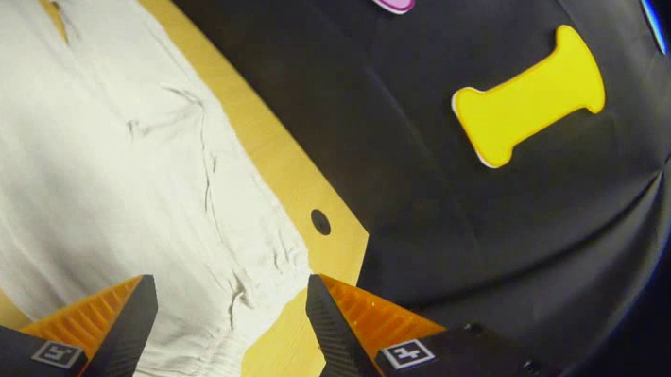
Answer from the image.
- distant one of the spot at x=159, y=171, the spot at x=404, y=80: spot at x=404, y=80
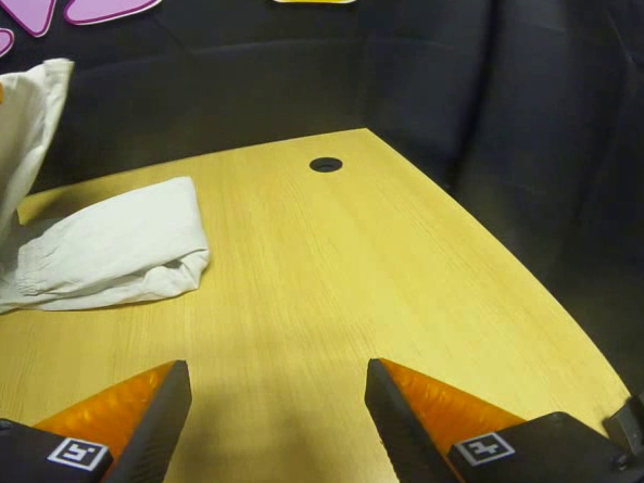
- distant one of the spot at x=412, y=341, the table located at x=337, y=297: table located at x=337, y=297
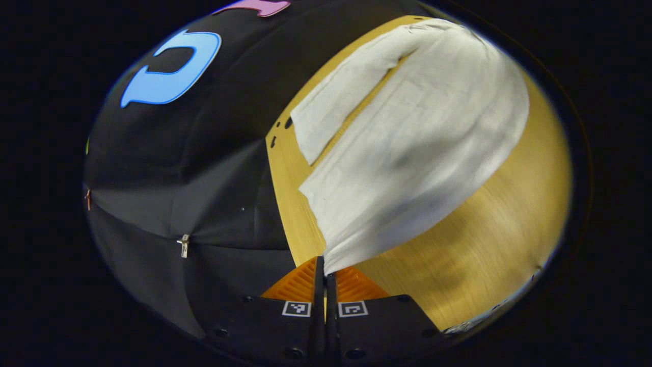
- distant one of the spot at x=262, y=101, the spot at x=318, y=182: spot at x=262, y=101
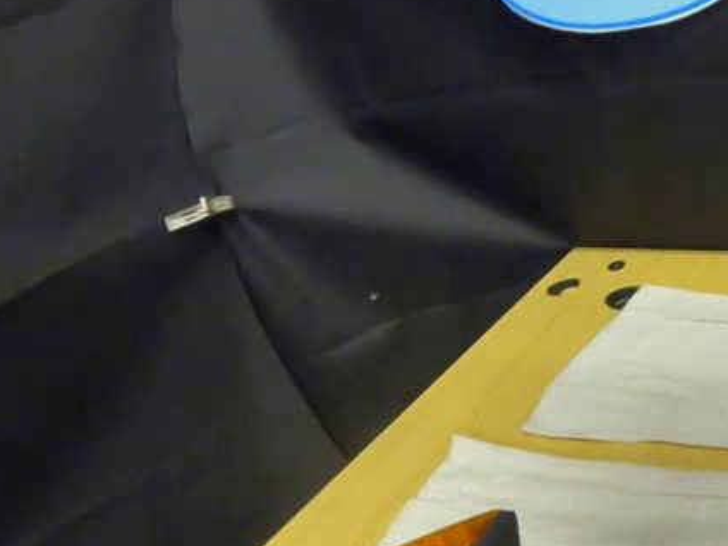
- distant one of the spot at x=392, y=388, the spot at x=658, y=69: spot at x=392, y=388
